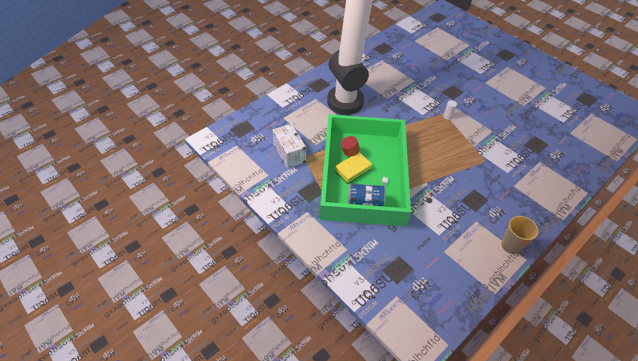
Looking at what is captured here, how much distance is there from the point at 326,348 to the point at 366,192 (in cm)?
85.4

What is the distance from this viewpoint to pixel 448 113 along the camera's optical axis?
5.350 feet

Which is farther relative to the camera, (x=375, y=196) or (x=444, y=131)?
(x=444, y=131)

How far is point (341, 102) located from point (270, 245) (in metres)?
0.851

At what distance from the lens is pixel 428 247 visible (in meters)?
1.316

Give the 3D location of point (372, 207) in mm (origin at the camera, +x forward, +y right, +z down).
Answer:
(1308, 155, 77)

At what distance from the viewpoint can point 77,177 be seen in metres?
2.389

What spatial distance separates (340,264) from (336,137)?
489mm

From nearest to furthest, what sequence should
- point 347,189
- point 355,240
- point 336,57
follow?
point 355,240 → point 347,189 → point 336,57

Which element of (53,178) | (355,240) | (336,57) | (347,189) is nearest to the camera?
(355,240)

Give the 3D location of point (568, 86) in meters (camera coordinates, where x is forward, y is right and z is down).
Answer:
(1.787, 0.982, -0.369)

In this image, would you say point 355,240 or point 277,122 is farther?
point 277,122

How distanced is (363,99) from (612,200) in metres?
0.844

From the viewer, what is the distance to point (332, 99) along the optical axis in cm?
165.0

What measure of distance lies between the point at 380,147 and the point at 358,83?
0.763ft

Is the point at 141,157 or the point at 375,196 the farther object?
the point at 141,157

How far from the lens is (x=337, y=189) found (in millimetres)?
1435

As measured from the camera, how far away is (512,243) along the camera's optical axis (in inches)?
49.85

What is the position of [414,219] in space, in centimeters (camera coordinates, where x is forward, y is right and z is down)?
(137.5, 28.9, 12.0)

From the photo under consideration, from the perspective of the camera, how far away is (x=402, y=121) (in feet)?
5.022

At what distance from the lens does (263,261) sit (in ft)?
6.931

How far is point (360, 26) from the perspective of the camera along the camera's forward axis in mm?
1402

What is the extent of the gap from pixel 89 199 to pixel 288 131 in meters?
1.363
